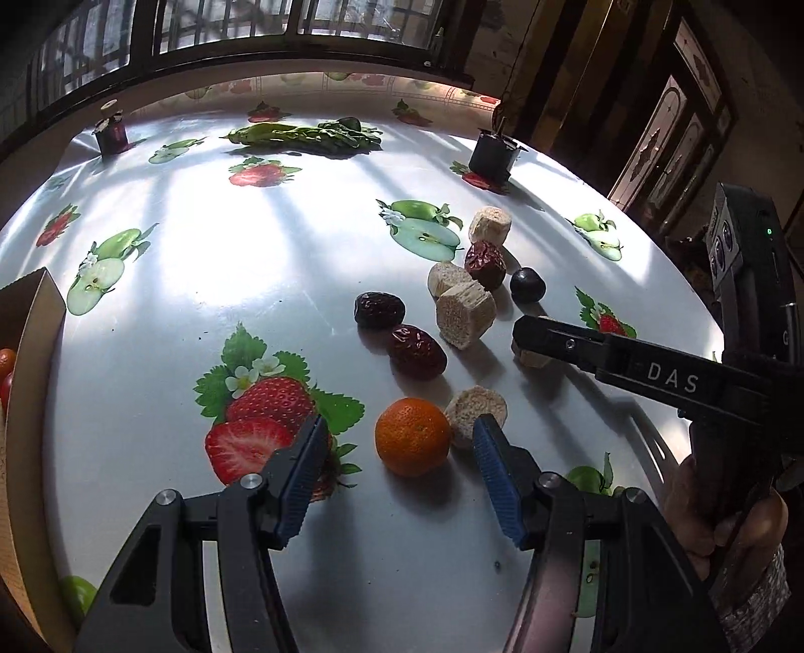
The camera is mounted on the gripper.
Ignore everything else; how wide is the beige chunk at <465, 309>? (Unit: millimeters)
35
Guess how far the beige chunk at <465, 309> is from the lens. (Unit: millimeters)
155
